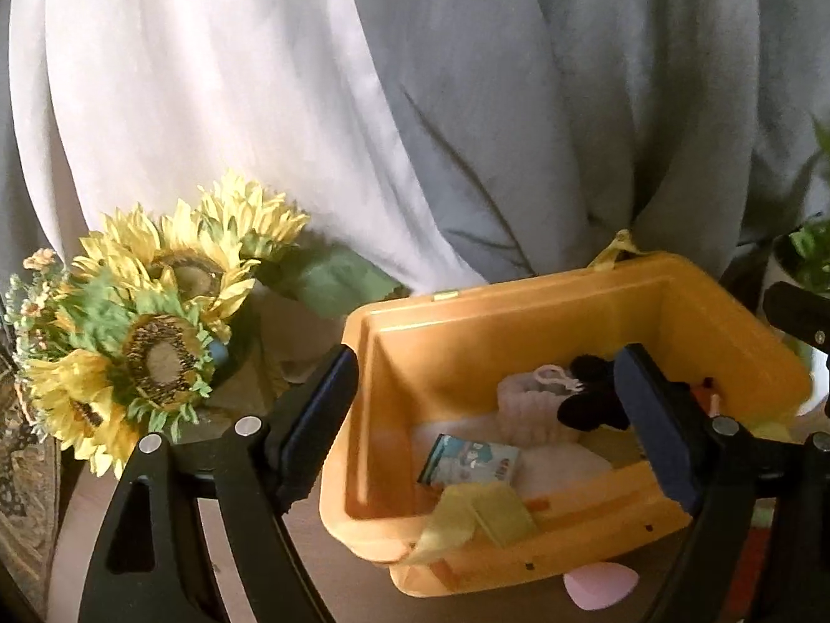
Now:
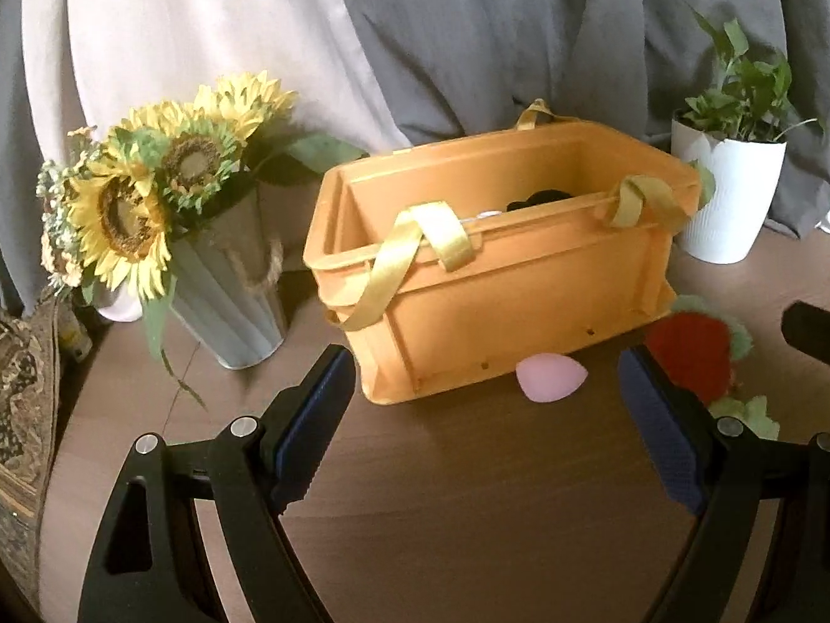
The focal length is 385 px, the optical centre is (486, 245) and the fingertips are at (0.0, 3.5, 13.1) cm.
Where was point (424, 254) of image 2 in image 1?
[478, 539]
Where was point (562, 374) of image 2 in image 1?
[613, 584]
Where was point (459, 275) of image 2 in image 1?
[516, 550]
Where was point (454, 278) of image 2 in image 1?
[509, 552]
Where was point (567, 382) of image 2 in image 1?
[618, 591]
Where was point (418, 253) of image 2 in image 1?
[473, 540]
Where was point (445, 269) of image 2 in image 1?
[501, 546]
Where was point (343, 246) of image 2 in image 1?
[371, 439]
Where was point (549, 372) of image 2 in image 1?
[599, 583]
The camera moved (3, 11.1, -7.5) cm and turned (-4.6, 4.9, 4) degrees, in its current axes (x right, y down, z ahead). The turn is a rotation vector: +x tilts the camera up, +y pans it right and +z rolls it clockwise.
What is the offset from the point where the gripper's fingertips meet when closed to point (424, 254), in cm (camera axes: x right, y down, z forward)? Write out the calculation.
In image 1: (478, 539)
Lens distortion: too large to triangulate
Estimated depth: about 21.8 cm
Right of the camera = (x - centre x) * depth / focal length = (424 - 486) * 21.8 / 385 = -3.5 cm
Down from the camera = (y - centre y) * depth / focal length = (254 - 245) * 21.8 / 385 = 0.5 cm
Offset = (right, down, depth) - fingertips = (-3.5, 0.5, 21.8) - (0.0, 3.5, 13.1) = (-3.5, -3.0, 8.7) cm
Would closing now pinch that exact spot? no
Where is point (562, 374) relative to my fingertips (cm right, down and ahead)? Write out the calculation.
In image 1: (613, 584)
Lens distortion: too large to triangulate
Estimated depth: about 26.7 cm
Right of the camera: about 5.6 cm
Down from the camera: about 9.5 cm
Offset = (right, down, depth) - fingertips = (5.6, 9.5, 26.7) - (0.0, 3.5, 13.1) = (5.6, 6.0, 13.6) cm
Would closing now pinch that exact spot? no
